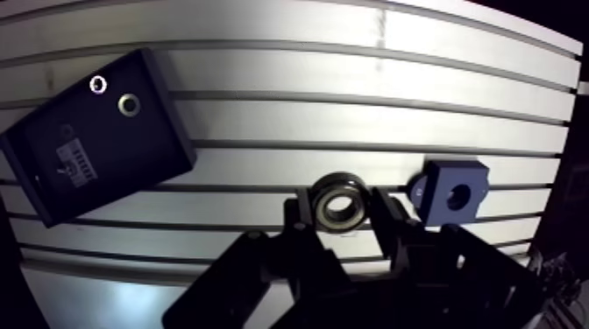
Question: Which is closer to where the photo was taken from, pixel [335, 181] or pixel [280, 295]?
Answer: pixel [335, 181]

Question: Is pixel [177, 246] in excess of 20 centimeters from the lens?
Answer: yep

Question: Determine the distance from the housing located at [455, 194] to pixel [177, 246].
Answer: ~34.1 centimeters

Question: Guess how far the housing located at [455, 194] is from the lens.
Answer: ~37.3 centimeters

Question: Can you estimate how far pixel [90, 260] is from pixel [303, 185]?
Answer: ~29.5 centimeters

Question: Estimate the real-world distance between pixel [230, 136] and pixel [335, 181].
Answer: ~18.0 centimeters

